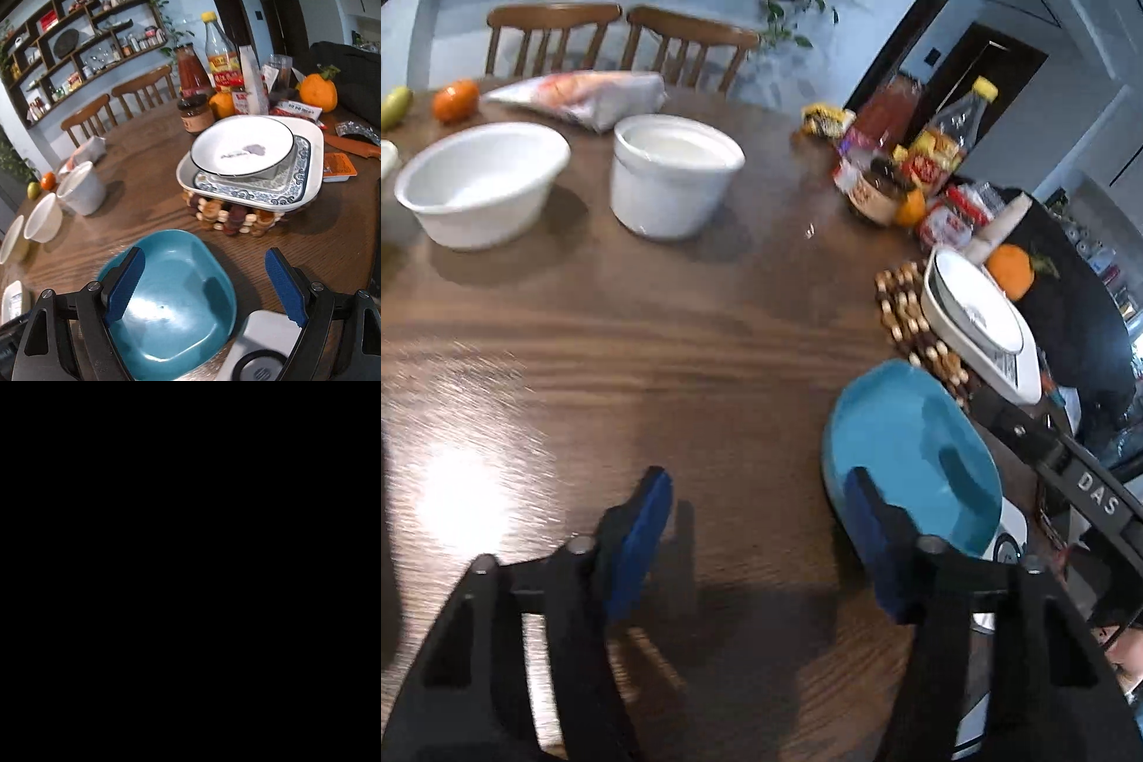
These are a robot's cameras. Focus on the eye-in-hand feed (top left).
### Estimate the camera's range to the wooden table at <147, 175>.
approximately 30.1 cm

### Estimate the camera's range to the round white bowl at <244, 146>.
approximately 20.7 cm

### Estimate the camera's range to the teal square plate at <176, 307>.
approximately 13.6 cm

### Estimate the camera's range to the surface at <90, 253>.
approximately 21.9 cm

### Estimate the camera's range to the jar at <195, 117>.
approximately 30.2 cm

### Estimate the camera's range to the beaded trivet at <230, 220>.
approximately 16.0 cm

